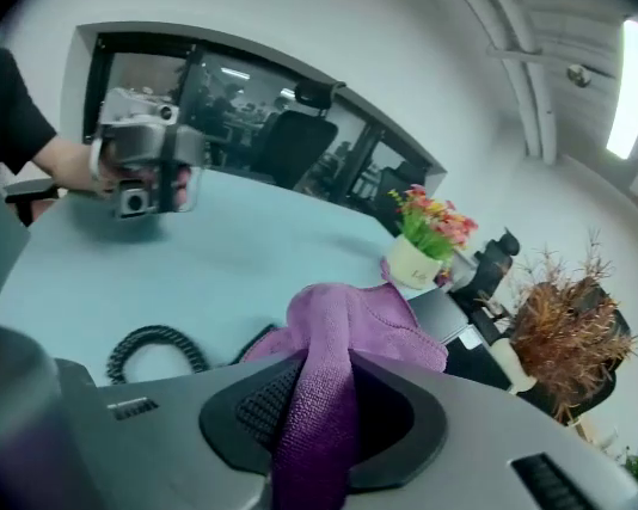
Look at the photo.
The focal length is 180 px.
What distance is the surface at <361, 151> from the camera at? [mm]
Along the camera's viewing axis, the surface at <361, 151> is 1691 millimeters out.

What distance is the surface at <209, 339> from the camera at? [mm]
Along the camera's viewing axis, the surface at <209, 339> is 146 millimeters out.

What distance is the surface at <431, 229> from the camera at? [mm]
Along the camera's viewing axis, the surface at <431, 229> is 313 millimeters out.

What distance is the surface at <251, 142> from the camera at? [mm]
Along the camera's viewing axis, the surface at <251, 142> is 1338 millimeters out.

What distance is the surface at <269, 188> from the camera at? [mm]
Along the camera's viewing axis, the surface at <269, 188> is 481 millimeters out.

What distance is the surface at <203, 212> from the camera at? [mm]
Along the camera's viewing axis, the surface at <203, 212> is 288 millimeters out.

